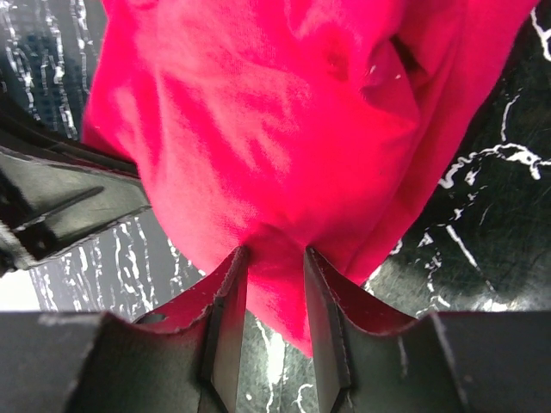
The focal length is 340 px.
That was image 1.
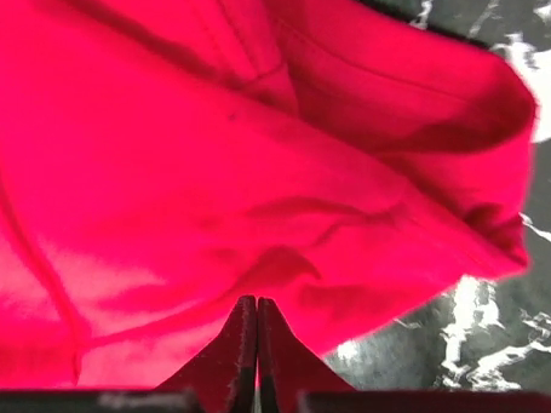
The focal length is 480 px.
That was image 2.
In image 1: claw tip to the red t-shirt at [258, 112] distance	62 mm
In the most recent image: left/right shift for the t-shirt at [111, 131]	37 mm left
